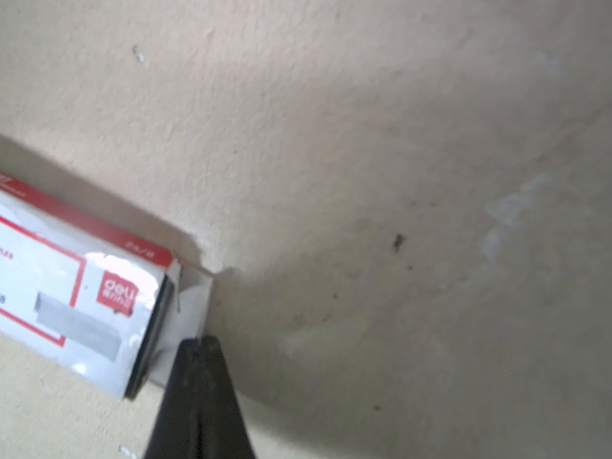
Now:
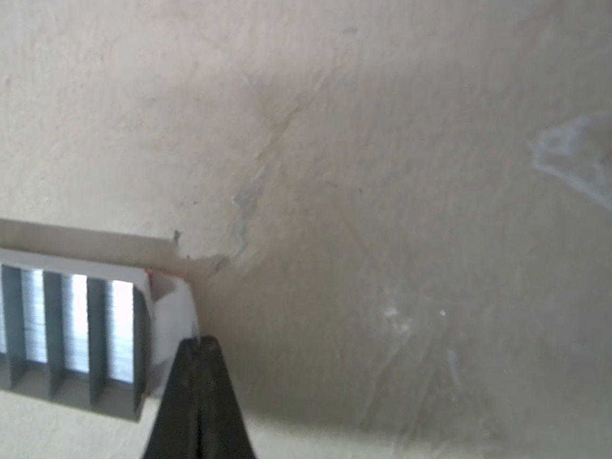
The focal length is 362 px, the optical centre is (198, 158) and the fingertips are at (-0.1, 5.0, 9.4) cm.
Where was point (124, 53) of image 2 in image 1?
[369, 11]
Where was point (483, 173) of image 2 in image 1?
out of view
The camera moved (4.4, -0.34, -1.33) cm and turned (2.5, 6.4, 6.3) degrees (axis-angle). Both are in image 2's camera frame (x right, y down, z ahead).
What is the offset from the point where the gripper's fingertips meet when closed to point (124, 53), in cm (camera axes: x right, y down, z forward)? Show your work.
Match in image 1: (369, 11)
Lens distortion: small
Without the rotation = (369, 11) rotated by (-2.5, -6.4, -6.3) degrees = (304, 20)
Disparity in x = 304 - 124 = 180 px
Pixels from centre = 304 - 198 = 106 px
Depth = (focal length × move right - pixels from centre × move ahead) / disparity = (362 × 4.4 - 106 × (-1.33)) / 180 = (1592.8 - (-140.98)) / 180 = 1733.78 / 180 = 9.6 cm
Right of the camera ≈ -2.0 cm
Down from the camera ≈ -2.6 cm
From the fingertips = (right, down, depth) - fingertips = (-2.0, -2.6, 9.6) - (-0.1, 5.0, 9.4) = (-1.9, -7.6, 0.2) cm
If I closed now, would that point be between the fingertips? no
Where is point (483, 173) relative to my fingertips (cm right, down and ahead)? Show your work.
Match in image 1: out of view, so can't triangulate
Estimated depth ≈ 8.4 cm
Right of the camera = (x - centre x) × depth / focal length = (483 - 198) × 8.4 / 362 = 6.6 cm
Down from the camera = (y - centre y) × depth / focal length = (173 - 158) × 8.4 / 362 = 0.3 cm
From the fingertips = (right, down, depth) - fingertips = (6.6, 0.3, 8.4) - (-0.1, 5.0, 9.4) = (6.7, -4.7, -1.0) cm
If I closed now, would that point be between the fingertips? no
